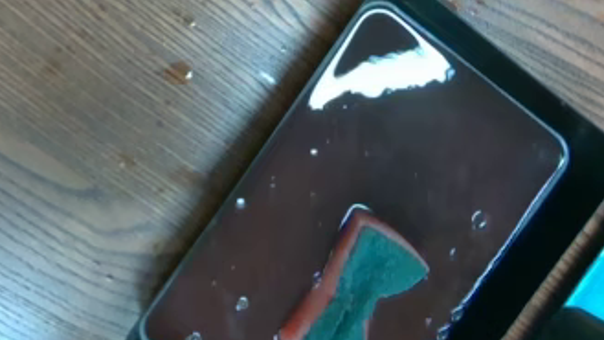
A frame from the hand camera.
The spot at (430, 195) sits 38.6 centimetres from the camera.
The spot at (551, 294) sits 42.1 centimetres from the camera.
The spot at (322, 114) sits 36.1 centimetres from the camera.
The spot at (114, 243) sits 35.3 centimetres from the camera.
